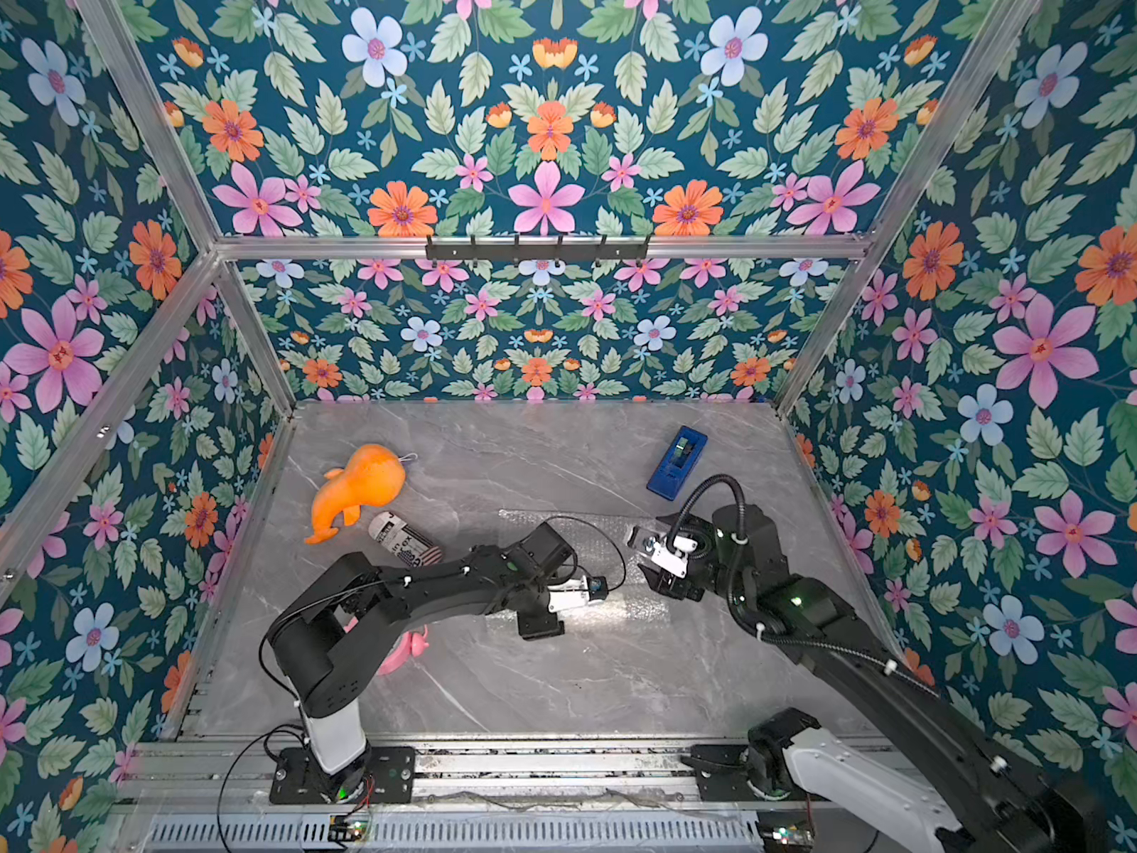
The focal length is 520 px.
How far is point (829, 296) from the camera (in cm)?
104.7
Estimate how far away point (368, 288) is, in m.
1.03
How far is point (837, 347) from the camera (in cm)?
108.1
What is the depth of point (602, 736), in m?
0.81
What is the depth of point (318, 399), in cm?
126.3
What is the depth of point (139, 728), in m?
0.79
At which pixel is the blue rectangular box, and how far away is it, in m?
(674, 470), 1.041 m
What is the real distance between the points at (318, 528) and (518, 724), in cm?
50.7
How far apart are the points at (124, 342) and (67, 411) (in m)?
0.15
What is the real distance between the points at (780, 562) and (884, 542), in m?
0.53
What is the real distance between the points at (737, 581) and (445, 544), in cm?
55.4
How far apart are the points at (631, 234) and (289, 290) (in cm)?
66.7
